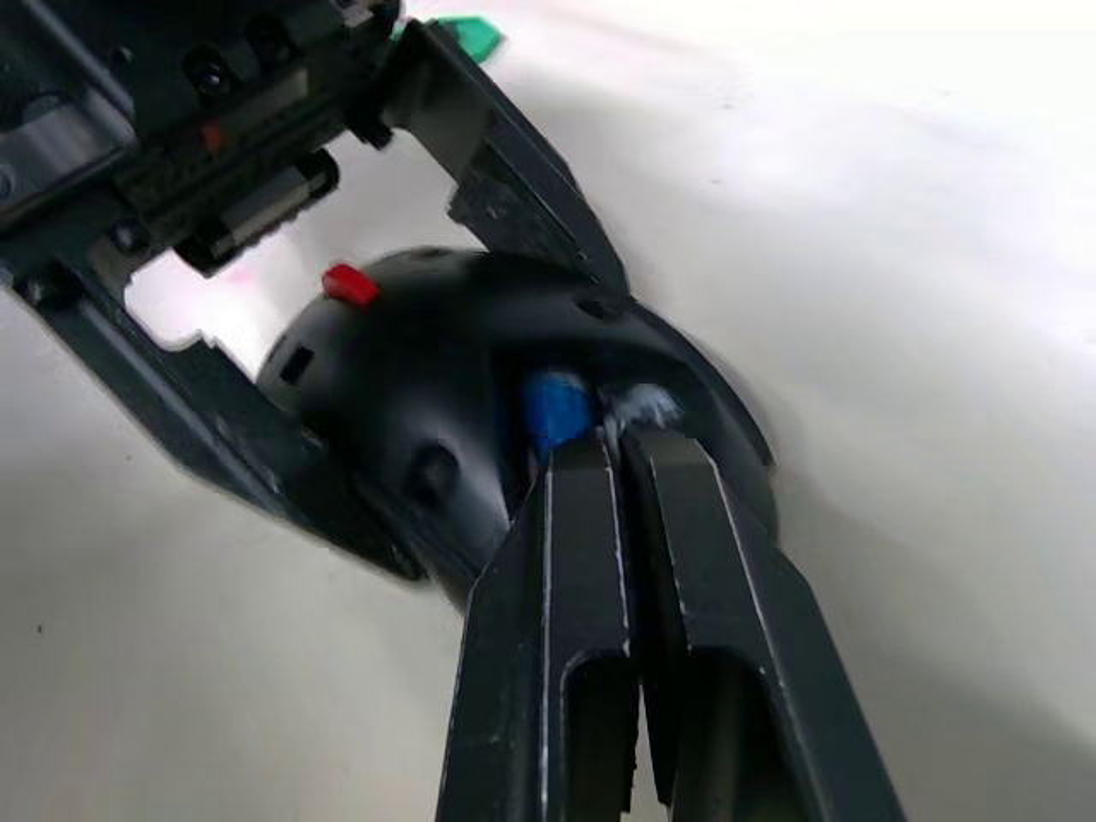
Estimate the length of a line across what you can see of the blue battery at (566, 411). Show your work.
Actual span ≈ 1.1 cm
Edge pixels: (524, 419), (590, 408)
Span in pixels = sqrt((590 - 524)^2 + (419 - 408)^2) = 67 px
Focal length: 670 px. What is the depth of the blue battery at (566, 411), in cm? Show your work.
Depth = focal length * actual span / span in pixels = 670 * 1.1 / 67 = 11.0 cm
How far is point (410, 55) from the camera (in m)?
0.134
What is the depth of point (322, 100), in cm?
12.4
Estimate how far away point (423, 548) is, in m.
0.103
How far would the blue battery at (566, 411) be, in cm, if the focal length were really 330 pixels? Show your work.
Depth = focal length * actual span / span in pixels = 330 * 1.1 / 67 = 5.4 cm
